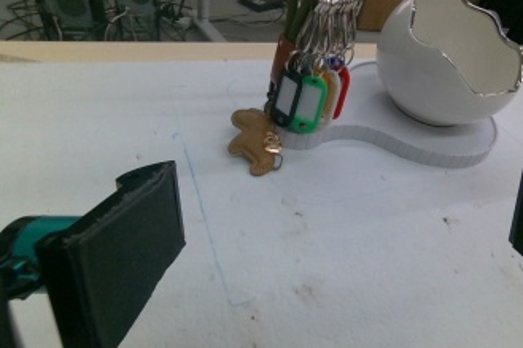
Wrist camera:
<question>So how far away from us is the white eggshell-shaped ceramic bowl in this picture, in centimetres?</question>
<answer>27.3</answer>
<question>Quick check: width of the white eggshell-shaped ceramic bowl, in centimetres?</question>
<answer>12.6</answer>
